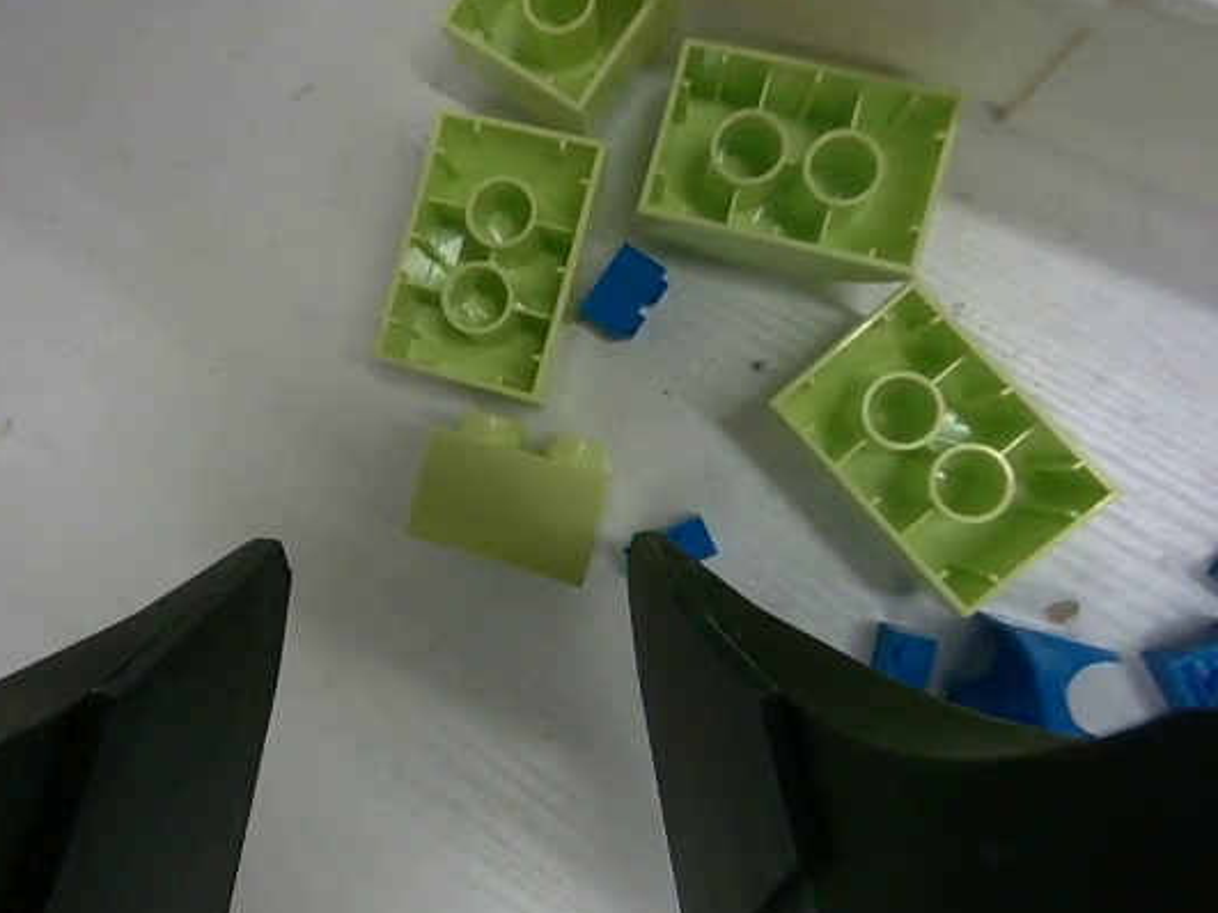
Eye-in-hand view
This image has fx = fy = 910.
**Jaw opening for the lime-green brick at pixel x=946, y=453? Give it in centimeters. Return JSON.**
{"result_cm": 3.0}

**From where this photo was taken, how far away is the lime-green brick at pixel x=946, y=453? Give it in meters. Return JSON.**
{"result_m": 0.146}

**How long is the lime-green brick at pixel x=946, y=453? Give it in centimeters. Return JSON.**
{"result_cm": 4.6}

